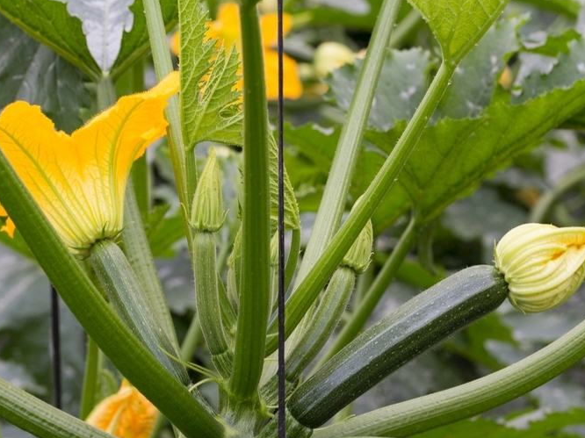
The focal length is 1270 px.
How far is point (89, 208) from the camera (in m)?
0.77
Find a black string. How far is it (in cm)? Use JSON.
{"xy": [56, 390], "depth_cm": 98.4}
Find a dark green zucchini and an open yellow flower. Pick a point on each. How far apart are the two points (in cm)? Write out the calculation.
Dark green zucchini: at (397, 341), depth ≈ 74.8 cm
Open yellow flower: at (57, 168), depth ≈ 75.8 cm
Gap in the image plane ≈ 22.6 cm
Depth gap = 75.8 - 74.8 = 1.0 cm
Total distance = √(gap in the image plane² + depth gap²) = √(22.6² + 1.0²) = 22.6 cm
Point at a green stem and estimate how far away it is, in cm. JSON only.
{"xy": [253, 222], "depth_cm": 66.6}
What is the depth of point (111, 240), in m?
0.77
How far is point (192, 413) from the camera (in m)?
0.71
